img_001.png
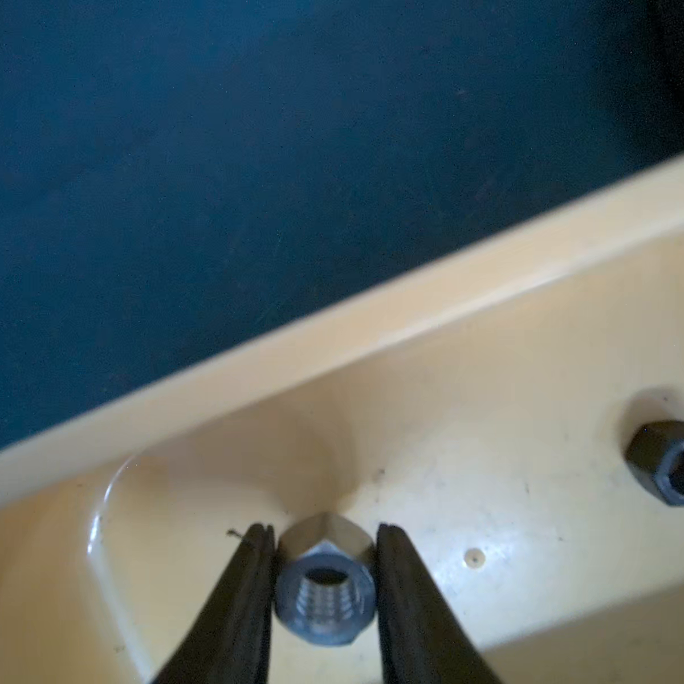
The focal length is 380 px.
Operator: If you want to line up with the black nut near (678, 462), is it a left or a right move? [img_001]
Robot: right
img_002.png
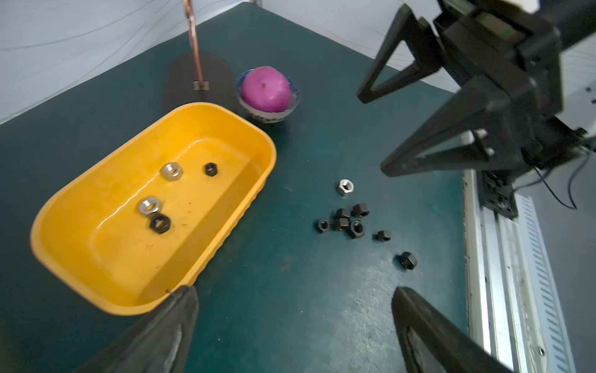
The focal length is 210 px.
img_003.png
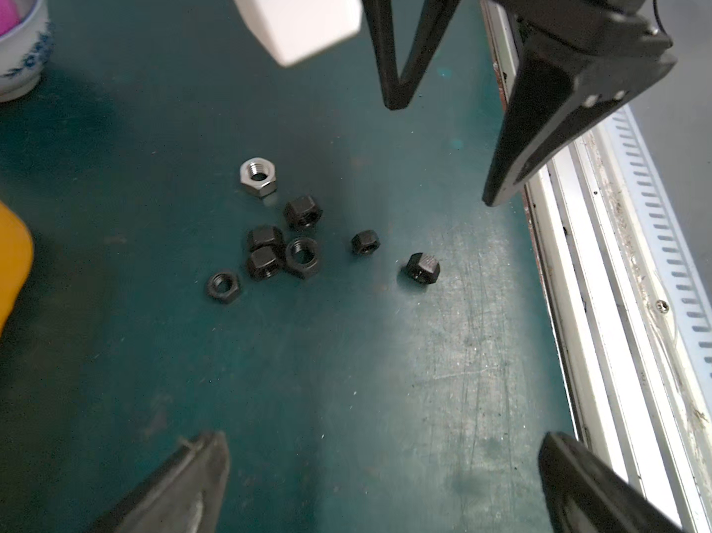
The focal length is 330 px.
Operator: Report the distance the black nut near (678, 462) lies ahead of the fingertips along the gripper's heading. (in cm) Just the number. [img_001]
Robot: 1
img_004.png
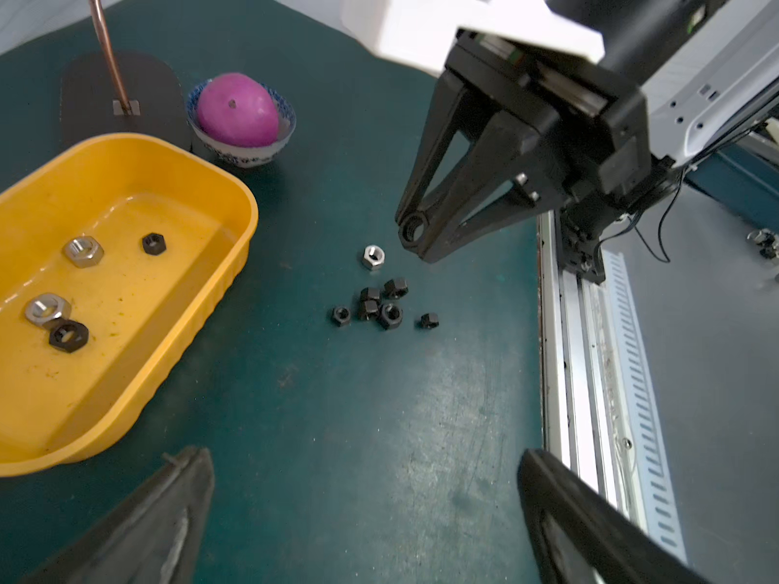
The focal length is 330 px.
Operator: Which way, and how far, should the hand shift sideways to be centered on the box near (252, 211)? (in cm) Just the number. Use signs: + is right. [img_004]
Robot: -10
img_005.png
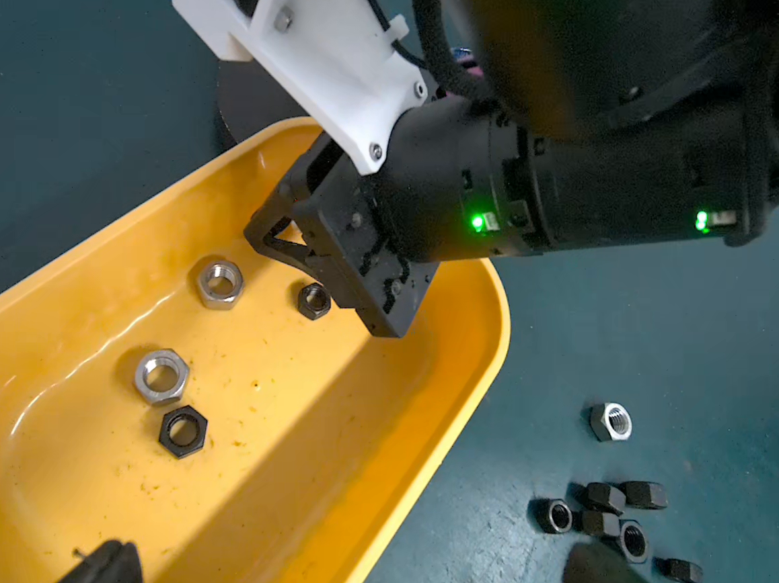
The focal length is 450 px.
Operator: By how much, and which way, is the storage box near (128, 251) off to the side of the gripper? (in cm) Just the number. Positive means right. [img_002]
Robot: -20
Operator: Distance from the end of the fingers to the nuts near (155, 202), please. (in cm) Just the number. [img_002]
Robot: 26
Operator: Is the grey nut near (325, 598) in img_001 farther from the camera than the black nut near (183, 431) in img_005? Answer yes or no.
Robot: no
